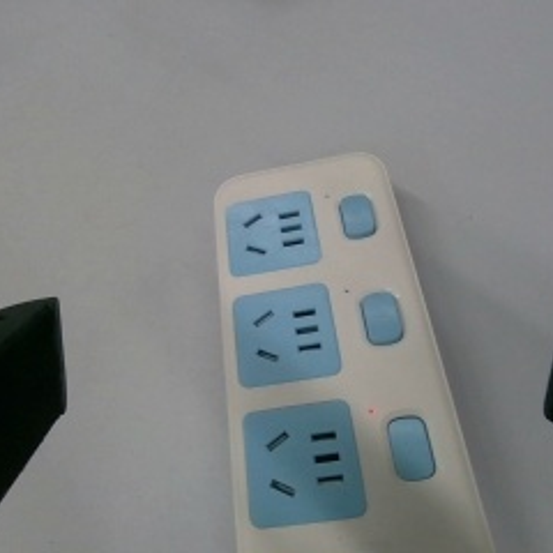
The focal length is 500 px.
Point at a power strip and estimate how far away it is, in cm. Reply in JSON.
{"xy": [353, 478], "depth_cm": 14.6}
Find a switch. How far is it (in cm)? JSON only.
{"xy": [411, 448], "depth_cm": 14.6}
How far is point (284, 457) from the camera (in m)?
0.152
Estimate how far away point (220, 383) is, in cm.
19.9
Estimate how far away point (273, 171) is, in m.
0.206
